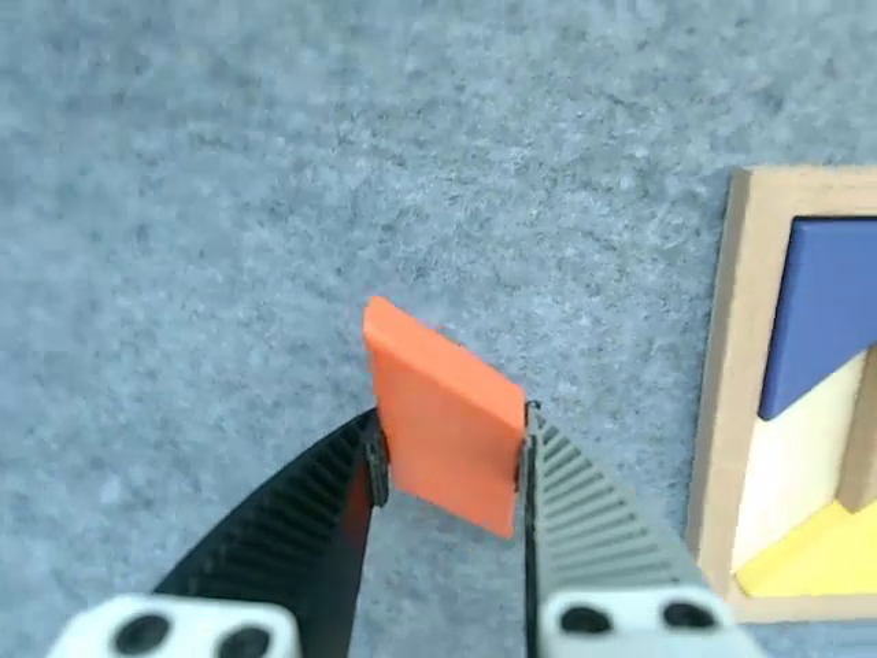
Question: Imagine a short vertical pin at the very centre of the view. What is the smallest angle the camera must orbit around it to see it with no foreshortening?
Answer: roughly 69 deg

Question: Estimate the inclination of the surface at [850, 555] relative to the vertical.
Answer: roughly 87 deg

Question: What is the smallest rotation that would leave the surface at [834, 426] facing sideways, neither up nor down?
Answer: roughly 89 deg

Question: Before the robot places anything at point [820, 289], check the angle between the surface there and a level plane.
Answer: roughly 0 deg

